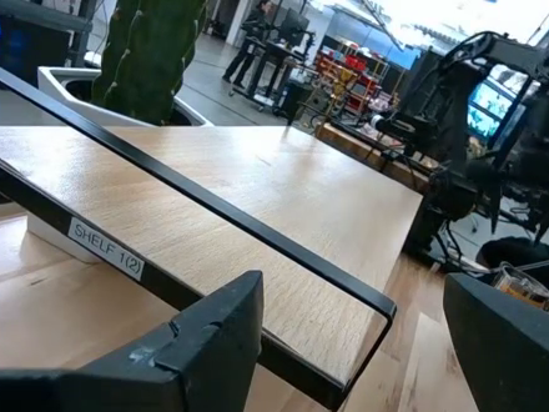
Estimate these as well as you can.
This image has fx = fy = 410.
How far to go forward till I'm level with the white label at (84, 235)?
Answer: 2.3 in
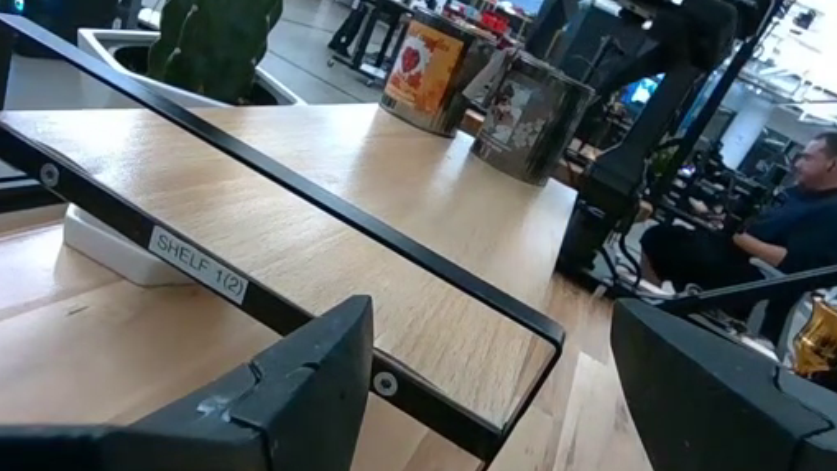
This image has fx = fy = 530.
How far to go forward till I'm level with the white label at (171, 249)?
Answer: 2.4 in
